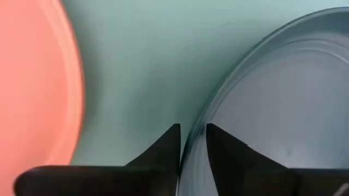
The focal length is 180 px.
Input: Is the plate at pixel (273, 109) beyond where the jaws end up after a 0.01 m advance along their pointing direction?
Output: yes
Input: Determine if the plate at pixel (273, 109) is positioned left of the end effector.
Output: no
